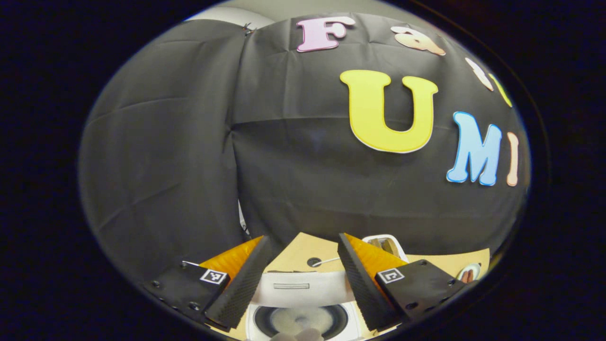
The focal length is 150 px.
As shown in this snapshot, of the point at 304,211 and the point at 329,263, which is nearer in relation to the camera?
the point at 329,263

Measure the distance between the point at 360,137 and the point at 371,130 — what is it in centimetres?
4.9

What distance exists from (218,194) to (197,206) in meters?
0.13

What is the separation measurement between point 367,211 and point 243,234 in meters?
0.72

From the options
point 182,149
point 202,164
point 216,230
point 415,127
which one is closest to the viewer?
point 415,127

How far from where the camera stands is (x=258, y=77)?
1.740ft

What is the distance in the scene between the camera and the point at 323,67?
1.414ft

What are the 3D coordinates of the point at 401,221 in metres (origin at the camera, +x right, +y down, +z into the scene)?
(0.405, 0.230, 0.498)

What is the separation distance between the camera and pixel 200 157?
1.766ft

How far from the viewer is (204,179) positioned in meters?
0.57

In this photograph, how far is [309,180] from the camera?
0.59 meters

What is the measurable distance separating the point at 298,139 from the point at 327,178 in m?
0.20

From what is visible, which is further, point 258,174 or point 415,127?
point 258,174

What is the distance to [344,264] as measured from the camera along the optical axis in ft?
0.36

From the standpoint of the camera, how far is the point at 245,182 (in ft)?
2.40

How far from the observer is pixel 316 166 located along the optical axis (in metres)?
0.57

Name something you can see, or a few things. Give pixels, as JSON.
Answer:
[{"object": "lid", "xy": [296, 288]}]

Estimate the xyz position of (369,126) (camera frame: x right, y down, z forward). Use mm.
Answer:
(218, -172, 445)
